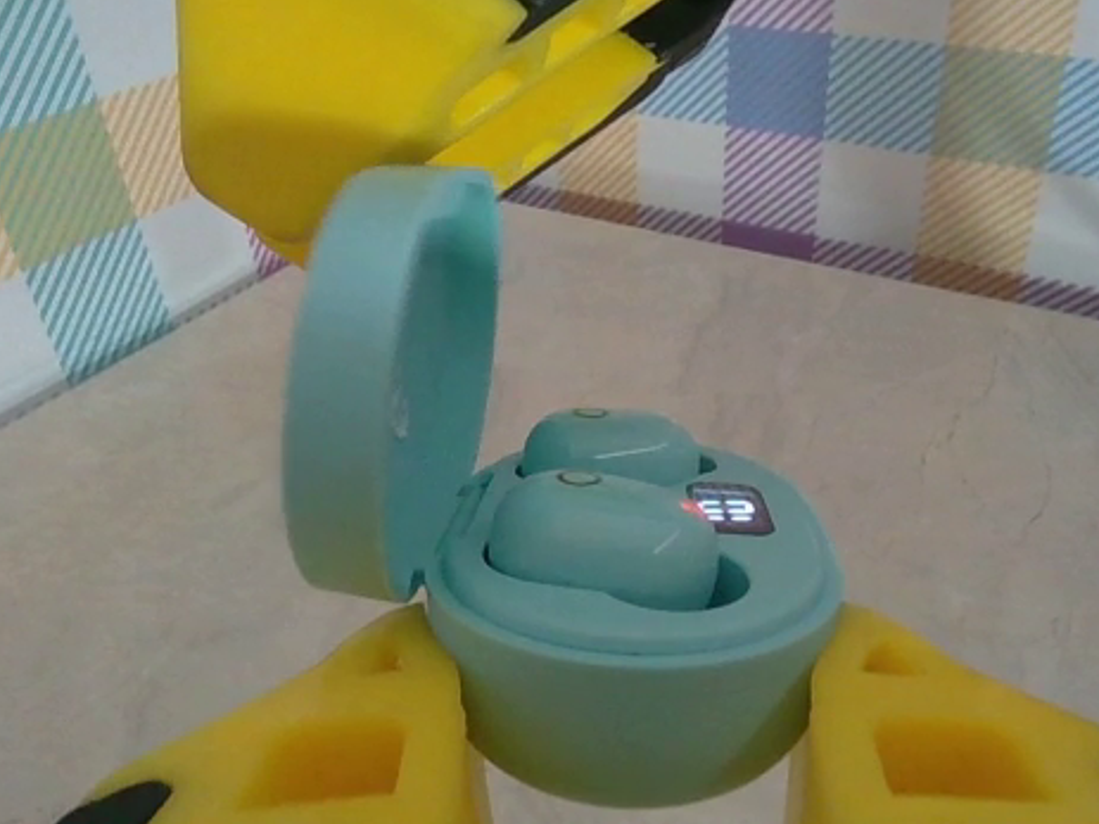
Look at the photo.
Input: With the camera turned upside down around its lens axis, which side of the lid would the earbud at (x=623, y=537) be on, left or right?
Output: left
Input: If I drag the earbud at (x=623, y=537) straight toward the lid, which way does it move in the image, right or left?
Output: left
Input: After rotating the image 180 degrees, would the earbud at (x=623, y=537) be shown lower than the lid?
Output: no
